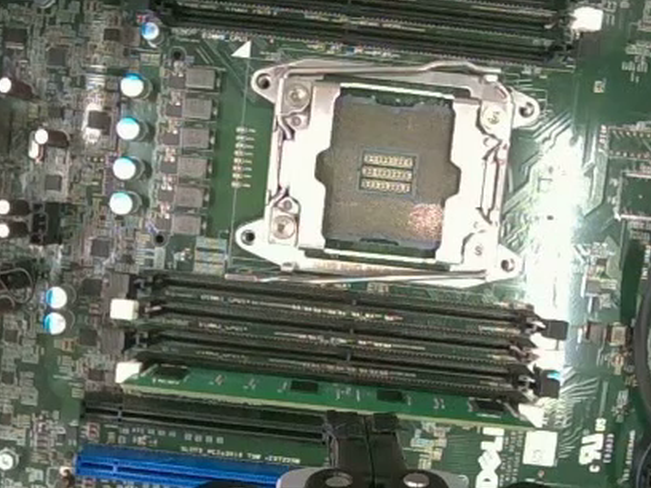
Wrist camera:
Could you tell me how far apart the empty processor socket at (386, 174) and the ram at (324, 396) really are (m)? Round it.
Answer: Around 0.08 m, point to point.
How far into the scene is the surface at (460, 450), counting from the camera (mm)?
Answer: Looks like 233 mm.
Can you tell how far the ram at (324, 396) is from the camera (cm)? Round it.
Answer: I'd estimate 21 cm.
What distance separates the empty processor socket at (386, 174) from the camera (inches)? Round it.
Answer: I'd say 9 in.
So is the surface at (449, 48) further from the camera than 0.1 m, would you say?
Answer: yep
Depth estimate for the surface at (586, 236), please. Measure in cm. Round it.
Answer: Approximately 23 cm.
